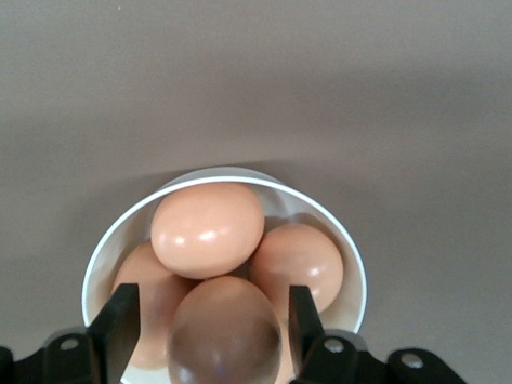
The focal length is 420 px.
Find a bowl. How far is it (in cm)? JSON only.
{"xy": [286, 206], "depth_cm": 19.1}
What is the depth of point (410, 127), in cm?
20.2
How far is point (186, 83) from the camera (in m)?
0.189
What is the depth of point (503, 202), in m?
0.217
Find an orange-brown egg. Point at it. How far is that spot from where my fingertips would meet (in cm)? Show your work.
Where the fingertips would meet: at (216, 305), depth ≈ 16.4 cm
Orange-brown egg: at (225, 327), depth ≈ 14.0 cm
Ahead = object depth - fingertip depth = 14.0 - 16.4 = -2.4 cm
Right of the fingertips ≈ 0.5 cm
Down from the fingertips ≈ -0.1 cm
Distance = sqrt(ahead^2 + right^2 + down^2) = sqrt((-2.4)^2 + 0.5^2 + (-0.1)^2) = 2.5 cm
